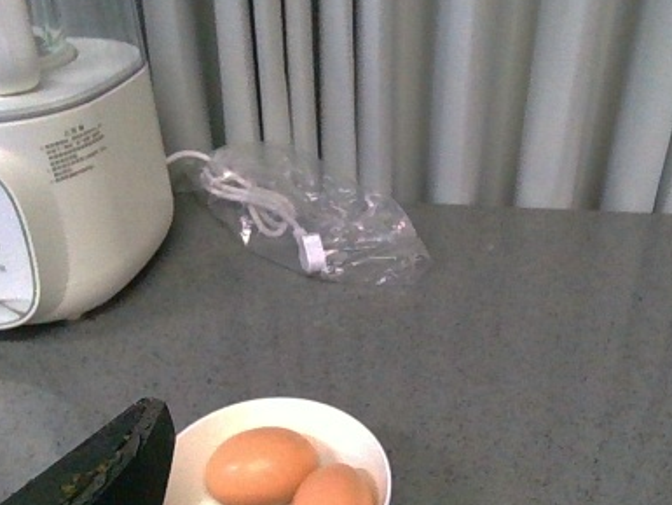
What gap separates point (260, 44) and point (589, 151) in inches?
13.87

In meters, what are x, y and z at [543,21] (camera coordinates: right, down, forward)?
(0.193, -0.214, 0.636)

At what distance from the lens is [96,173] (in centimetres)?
49.1

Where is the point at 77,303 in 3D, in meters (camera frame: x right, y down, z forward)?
(-0.185, 0.037, 0.513)

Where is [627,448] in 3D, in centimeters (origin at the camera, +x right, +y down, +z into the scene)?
(17.8, 12.0, 41.0)

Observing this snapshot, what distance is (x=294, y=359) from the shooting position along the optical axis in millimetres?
499

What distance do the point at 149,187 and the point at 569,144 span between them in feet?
1.318

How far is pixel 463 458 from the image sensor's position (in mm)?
408

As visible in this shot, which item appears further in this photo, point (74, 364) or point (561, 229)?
point (561, 229)

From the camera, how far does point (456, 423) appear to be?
43.4 cm

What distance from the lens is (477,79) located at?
66.2cm

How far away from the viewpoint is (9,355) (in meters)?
0.509

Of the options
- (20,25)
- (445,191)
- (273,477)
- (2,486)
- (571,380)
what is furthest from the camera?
(445,191)

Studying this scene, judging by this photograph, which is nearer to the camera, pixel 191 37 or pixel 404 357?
pixel 404 357

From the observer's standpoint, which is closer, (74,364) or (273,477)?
(273,477)

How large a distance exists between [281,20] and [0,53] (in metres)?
0.281

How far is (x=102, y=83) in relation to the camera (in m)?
0.490

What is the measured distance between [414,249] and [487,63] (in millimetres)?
206

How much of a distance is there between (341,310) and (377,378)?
0.089 m

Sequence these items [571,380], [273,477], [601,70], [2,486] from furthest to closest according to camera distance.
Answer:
[601,70] → [571,380] → [2,486] → [273,477]

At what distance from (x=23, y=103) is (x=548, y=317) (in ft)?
1.311

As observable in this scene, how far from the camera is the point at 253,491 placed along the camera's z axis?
1.162 ft

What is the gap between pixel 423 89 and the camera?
0.697 meters
